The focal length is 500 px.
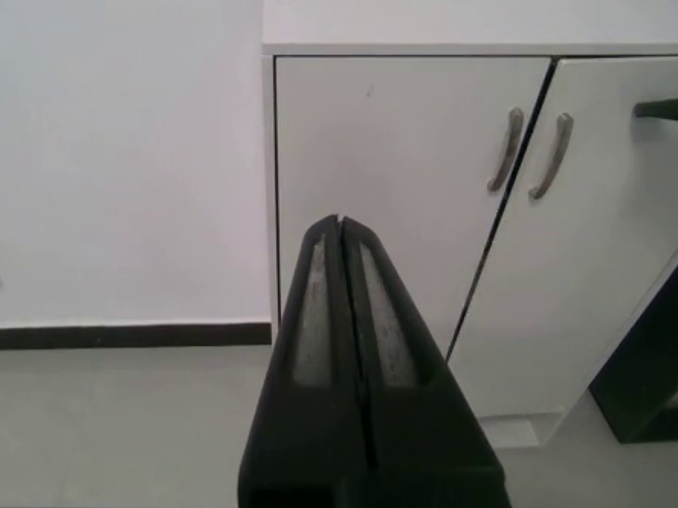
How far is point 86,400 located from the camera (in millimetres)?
1103

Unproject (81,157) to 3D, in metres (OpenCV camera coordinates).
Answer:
(-0.461, -0.172, 0.857)

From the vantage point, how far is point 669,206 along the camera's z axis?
670 millimetres

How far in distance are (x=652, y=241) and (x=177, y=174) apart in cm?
76.1

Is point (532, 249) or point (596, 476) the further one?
point (596, 476)

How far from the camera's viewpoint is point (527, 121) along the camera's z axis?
0.559 m

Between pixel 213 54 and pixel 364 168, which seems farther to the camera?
pixel 213 54

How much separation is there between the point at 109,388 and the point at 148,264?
331 mm

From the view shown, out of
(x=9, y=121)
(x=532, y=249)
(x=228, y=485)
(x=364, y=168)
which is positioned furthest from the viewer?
(x=228, y=485)

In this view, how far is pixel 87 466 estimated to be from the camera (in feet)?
3.300

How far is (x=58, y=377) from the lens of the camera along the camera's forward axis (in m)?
1.132

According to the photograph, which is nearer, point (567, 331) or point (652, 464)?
point (567, 331)

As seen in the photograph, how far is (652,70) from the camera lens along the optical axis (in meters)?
0.536

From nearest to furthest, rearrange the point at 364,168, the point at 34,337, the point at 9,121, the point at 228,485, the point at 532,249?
1. the point at 364,168
2. the point at 532,249
3. the point at 9,121
4. the point at 228,485
5. the point at 34,337

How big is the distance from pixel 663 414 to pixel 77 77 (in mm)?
1295

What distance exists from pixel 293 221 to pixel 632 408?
910mm

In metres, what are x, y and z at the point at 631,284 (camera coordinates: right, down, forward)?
(0.429, 0.045, 0.767)

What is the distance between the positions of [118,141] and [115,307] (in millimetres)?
442

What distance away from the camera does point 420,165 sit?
0.578m

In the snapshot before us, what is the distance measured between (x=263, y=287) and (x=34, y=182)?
507mm

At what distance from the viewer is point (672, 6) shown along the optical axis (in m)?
0.606

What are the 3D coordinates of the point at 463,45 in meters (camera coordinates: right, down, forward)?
(0.118, -0.201, 0.489)

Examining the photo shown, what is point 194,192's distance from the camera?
93.3 cm
